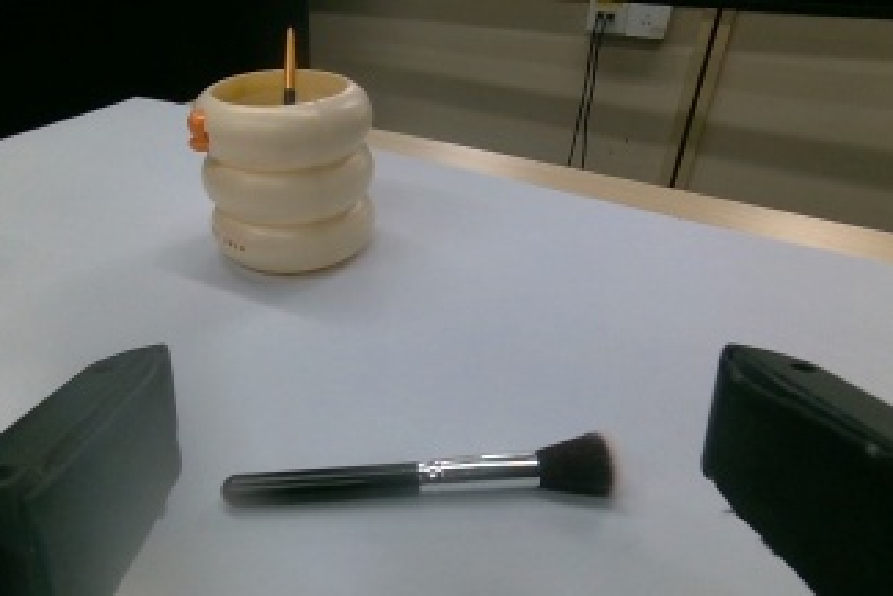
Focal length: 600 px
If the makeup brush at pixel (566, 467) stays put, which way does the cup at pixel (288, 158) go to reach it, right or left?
right
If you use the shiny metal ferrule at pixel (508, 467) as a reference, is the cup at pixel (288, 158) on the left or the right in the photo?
left
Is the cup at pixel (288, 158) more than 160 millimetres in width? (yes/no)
no
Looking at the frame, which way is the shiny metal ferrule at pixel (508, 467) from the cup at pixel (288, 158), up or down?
down
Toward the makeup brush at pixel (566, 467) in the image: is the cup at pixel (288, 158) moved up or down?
down
